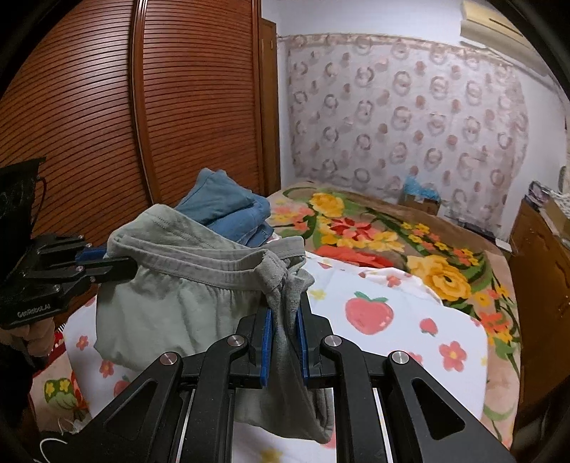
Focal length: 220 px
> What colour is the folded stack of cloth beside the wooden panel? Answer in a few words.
Dark blue
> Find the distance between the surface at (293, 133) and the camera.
Roughly 197.8 cm.
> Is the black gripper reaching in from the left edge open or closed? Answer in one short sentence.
It is closed on the fabric.
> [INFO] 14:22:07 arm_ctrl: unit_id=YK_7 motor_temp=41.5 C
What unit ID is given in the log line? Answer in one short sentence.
The unit ID is YK_7.
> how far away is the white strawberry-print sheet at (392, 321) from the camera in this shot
Roughly 25.8 cm.
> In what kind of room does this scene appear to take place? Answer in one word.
Bedroom
